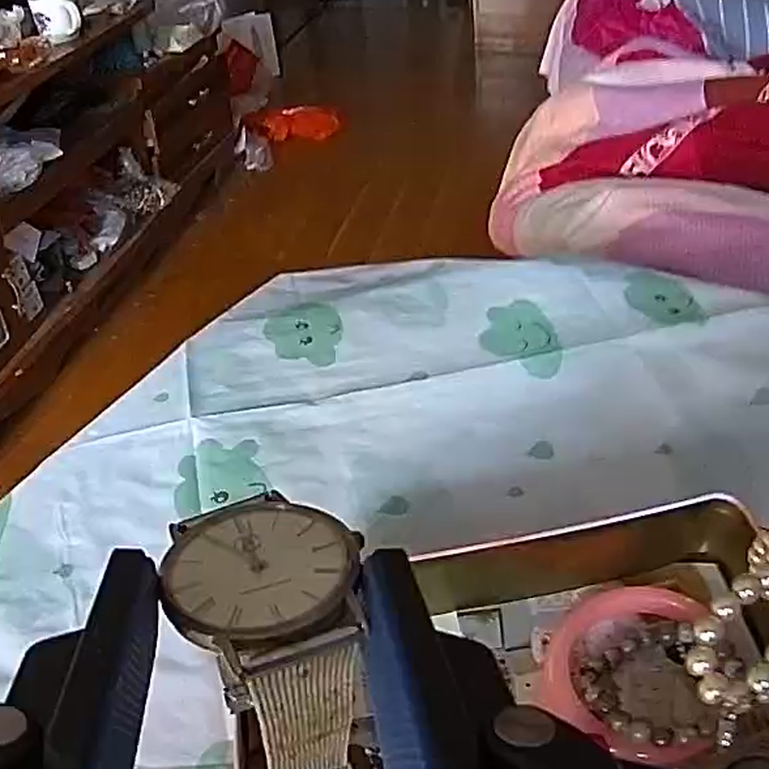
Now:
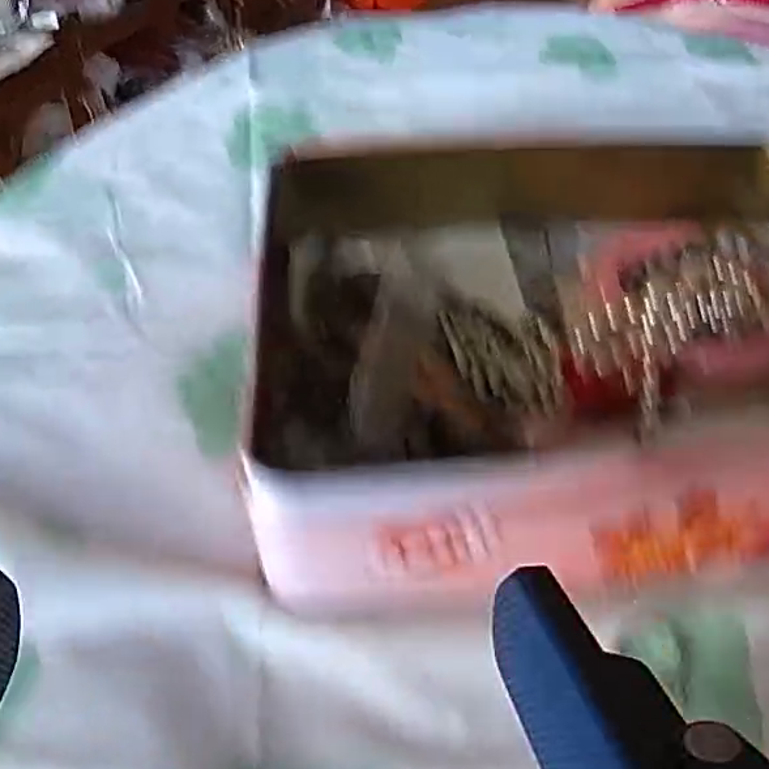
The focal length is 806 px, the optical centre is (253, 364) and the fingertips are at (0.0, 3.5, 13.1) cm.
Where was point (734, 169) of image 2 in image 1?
[683, 520]
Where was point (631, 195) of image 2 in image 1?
[581, 557]
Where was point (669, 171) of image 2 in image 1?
[619, 532]
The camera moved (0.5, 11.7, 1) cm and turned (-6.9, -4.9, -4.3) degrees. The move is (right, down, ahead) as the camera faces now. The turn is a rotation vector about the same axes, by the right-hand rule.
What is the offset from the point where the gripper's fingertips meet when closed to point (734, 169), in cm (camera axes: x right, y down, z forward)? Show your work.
Same point in image 1: (683, 520)
Lens distortion: too large to triangulate
Depth ~ 25.9 cm
Right of the camera ~ 18.2 cm
Down from the camera ~ -7.4 cm
Offset = (right, down, depth) - fingertips = (18.2, -7.4, 25.9) - (0.0, 3.5, 13.1) = (18.2, -10.9, 12.8) cm
Between the fingers? no
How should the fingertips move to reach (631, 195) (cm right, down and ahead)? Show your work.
Same point in image 1: (581, 557)
Lens distortion: too large to triangulate
Depth ~ 27.5 cm
Right of the camera ~ 14.3 cm
Down from the camera ~ -6.4 cm
Offset = (right, down, depth) - fingertips = (14.3, -6.4, 27.5) - (0.0, 3.5, 13.1) = (14.3, -9.9, 14.4) cm
Between the fingers? no
